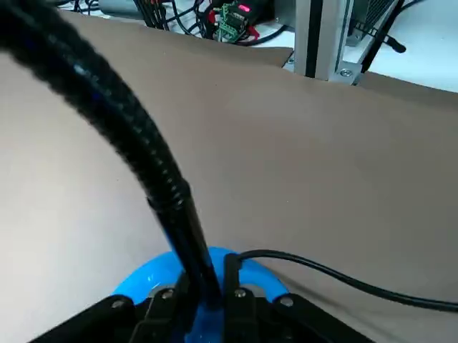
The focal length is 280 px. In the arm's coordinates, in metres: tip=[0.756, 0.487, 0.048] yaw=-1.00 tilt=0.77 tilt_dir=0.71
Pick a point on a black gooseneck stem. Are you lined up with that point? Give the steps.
Black gooseneck stem: at (139, 154)
Spot straight below the gripper: (220, 278)
Gap right in the picture ~ 0.007 m (as if seen from straight overhead; perspective puts the point's pixel left of the landing spot)
Gap up in the picture ~ -0.014 m (as if seen from straight overhead; perspective puts the point's pixel above the landing spot)
Picture right, in the arm's axes = (cos(yaw), sin(yaw)) = (cos(-1.00), sin(-1.00)) = (0.540, -0.841)
Picture up, in the arm's axes = (-sin(yaw), cos(yaw)) = (0.841, 0.540)
Move = gap right * picture right + gap up * picture up = 0.007 * (0.540, -0.841) + (-0.014) * (0.841, 0.540) = (-0.008, -0.013) m
Goal = tip + move = (0.756, 0.487) + (-0.008, -0.013) = (0.748, 0.474) m
Length of the move = sqrt((-0.008)**2 + (-0.013)**2) = 0.015 m
Lined up (within 0.02 m)? 0.015 < 0.02, so yes
